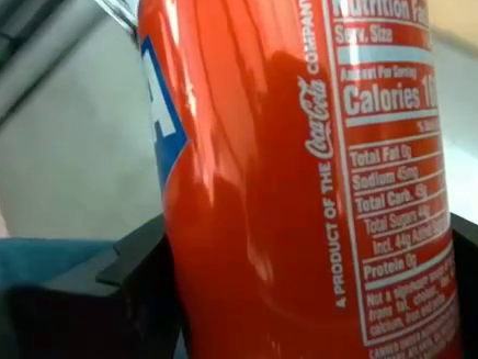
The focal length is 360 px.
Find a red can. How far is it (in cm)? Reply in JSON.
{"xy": [285, 45], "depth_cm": 5.9}
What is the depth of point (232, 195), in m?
0.061
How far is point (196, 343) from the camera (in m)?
0.069
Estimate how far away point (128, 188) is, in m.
1.422
